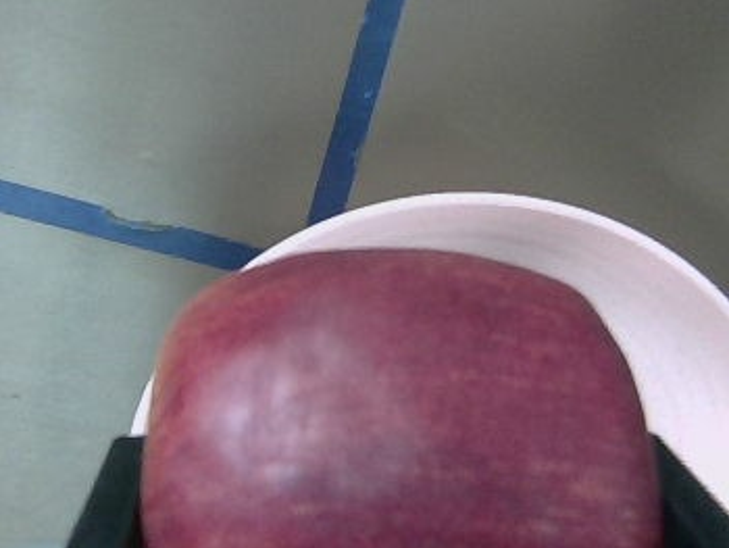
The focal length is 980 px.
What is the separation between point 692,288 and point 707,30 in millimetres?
72

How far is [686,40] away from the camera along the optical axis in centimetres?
27.6

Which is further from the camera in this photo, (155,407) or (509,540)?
(155,407)

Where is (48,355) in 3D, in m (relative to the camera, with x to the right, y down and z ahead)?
(-0.098, 0.025, 0.300)

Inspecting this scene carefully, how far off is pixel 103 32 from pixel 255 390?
17.8 cm

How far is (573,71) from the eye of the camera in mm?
277

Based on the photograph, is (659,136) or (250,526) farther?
(659,136)

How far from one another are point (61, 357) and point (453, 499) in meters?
0.21

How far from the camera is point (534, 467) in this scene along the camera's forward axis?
0.12 m

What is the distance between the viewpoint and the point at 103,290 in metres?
0.29

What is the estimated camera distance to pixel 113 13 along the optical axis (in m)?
0.27

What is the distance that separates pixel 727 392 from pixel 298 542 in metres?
0.21

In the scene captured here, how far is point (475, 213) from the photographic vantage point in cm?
26.3

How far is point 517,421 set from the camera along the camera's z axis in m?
0.12

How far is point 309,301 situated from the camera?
0.13 m

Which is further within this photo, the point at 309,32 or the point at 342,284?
the point at 309,32

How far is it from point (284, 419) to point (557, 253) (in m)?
0.17

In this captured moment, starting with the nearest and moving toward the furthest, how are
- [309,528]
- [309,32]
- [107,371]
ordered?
1. [309,528]
2. [309,32]
3. [107,371]

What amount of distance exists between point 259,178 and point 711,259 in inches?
5.41

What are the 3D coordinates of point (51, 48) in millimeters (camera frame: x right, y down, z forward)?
(-89, -64, 270)

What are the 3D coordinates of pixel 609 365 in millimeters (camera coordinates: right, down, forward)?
(34, 13, 137)

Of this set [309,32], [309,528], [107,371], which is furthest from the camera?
[107,371]

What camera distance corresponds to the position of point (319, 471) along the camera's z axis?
11.5 cm
